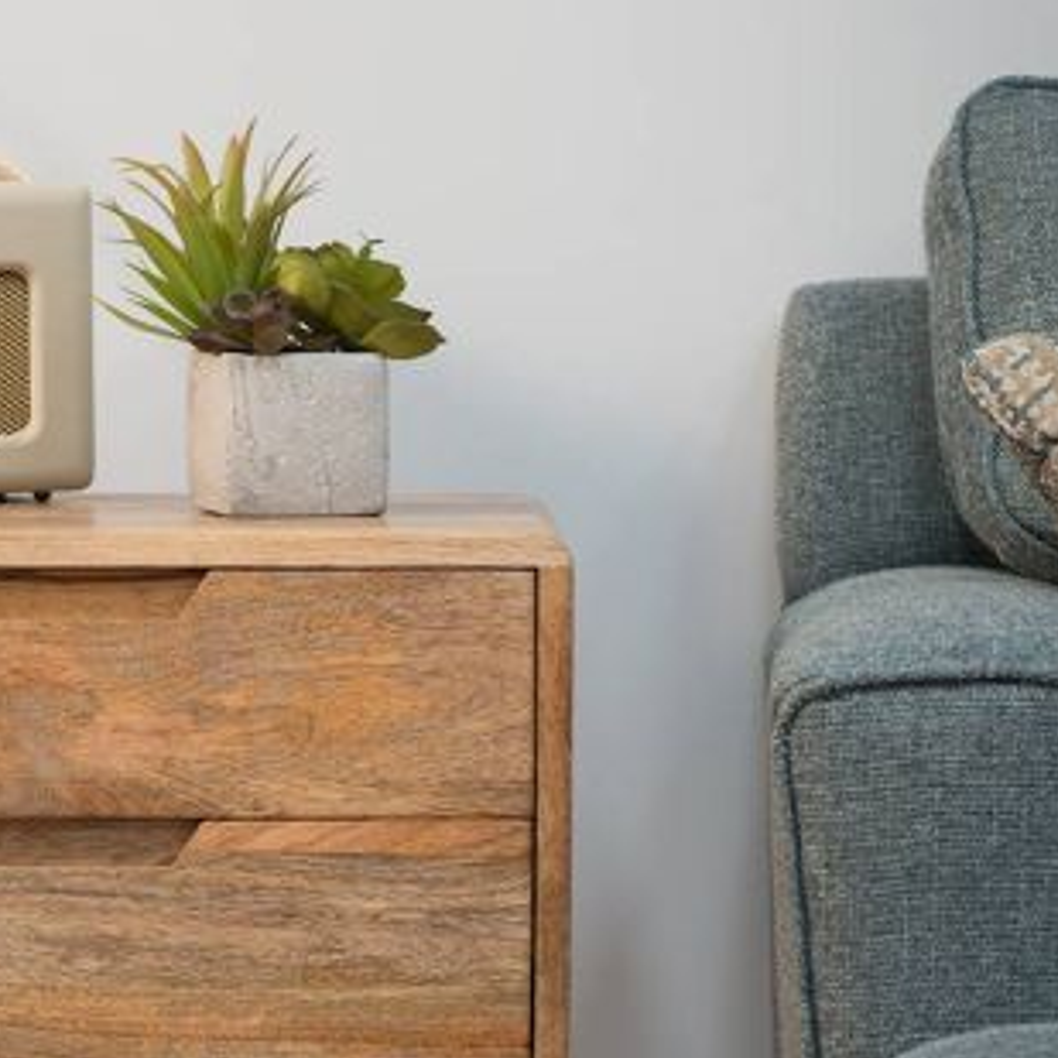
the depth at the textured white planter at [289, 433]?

2.39 m

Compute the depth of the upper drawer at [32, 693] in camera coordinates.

2.28 m

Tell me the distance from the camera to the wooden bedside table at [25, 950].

2.29 m

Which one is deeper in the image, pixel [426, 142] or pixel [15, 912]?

Pixel [426, 142]

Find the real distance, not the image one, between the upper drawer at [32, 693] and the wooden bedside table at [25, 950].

0.11 m

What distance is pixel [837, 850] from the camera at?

2.12 m

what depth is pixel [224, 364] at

2.40 m

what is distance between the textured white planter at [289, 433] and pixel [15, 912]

0.27 m

